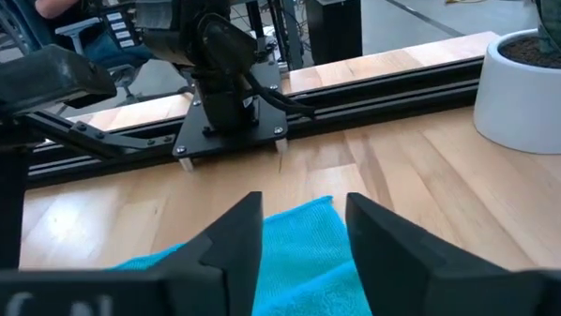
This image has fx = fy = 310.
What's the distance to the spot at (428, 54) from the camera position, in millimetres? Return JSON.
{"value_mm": 431}

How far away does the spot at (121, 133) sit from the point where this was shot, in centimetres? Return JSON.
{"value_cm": 38.7}

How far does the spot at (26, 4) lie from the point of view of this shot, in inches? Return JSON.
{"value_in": 54.5}

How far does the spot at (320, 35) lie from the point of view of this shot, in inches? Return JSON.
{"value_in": 53.3}

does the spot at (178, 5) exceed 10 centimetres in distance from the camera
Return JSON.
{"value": true}

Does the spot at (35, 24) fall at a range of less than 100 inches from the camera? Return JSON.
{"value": true}

